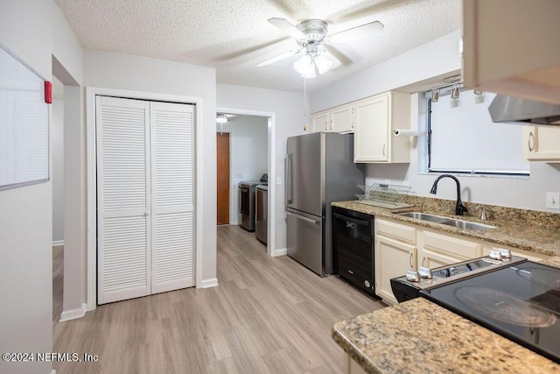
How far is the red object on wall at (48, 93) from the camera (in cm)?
158.8
